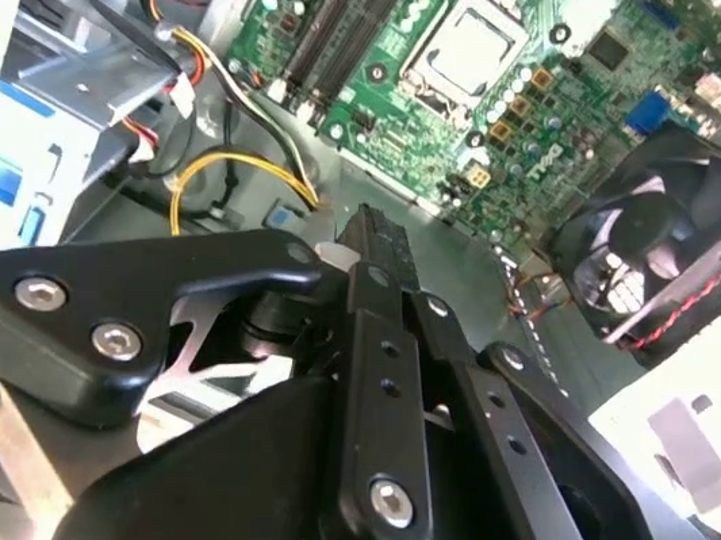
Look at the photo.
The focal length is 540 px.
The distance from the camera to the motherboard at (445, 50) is 12in.
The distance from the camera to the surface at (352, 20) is 12in.
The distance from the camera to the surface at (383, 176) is 14in.
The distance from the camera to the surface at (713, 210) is 9in.
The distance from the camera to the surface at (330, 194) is 13in.
